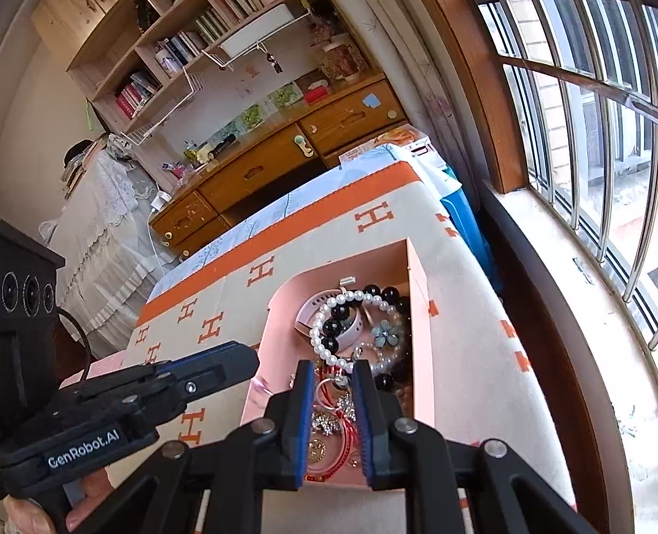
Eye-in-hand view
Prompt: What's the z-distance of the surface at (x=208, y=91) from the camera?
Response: From where the picture was taken, the surface at (x=208, y=91) is about 1.280 meters away.

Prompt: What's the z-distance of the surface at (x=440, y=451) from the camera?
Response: From where the picture was taken, the surface at (x=440, y=451) is about 0.062 meters away.

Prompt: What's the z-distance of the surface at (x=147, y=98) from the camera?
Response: From where the picture was taken, the surface at (x=147, y=98) is about 1.128 meters away.

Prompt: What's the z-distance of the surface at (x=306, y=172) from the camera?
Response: From where the picture was taken, the surface at (x=306, y=172) is about 1.084 meters away.

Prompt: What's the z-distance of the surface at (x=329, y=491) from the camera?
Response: From where the picture was taken, the surface at (x=329, y=491) is about 0.162 meters away.

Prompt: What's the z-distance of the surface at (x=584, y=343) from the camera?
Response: From where the picture was taken, the surface at (x=584, y=343) is about 0.401 meters away.

